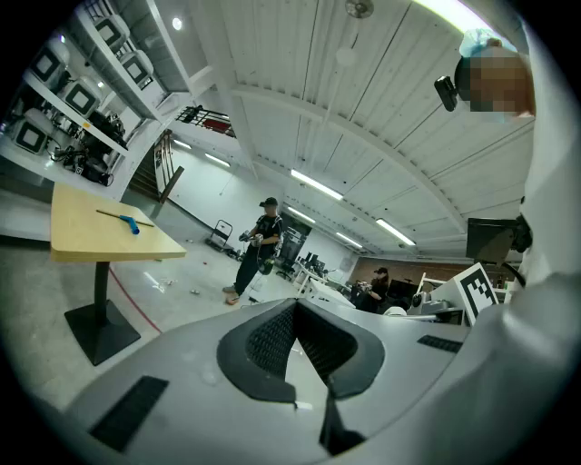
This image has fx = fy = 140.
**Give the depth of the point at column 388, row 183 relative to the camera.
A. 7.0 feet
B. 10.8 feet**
A

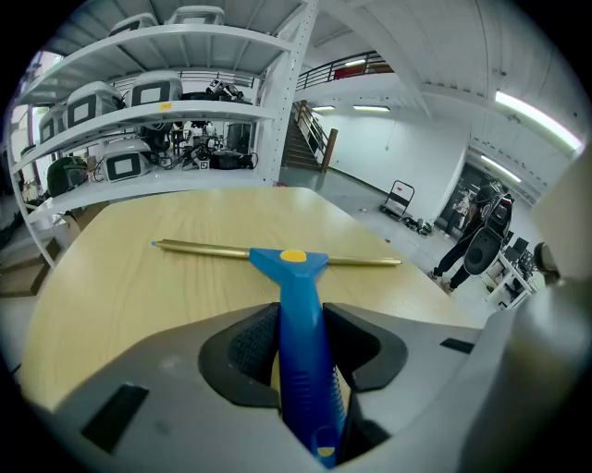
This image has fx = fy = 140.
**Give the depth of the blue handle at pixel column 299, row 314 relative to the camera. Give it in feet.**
0.3 feet

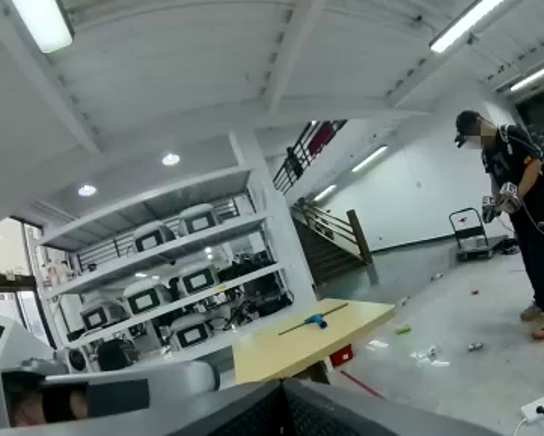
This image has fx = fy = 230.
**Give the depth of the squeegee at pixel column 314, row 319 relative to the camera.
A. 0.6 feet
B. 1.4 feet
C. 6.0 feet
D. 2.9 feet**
D

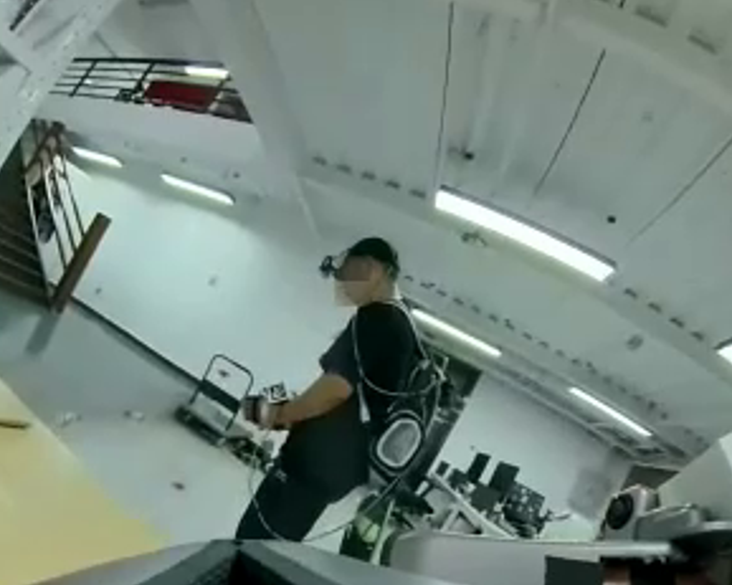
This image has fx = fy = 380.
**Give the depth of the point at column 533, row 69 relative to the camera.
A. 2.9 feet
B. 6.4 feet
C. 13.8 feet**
B

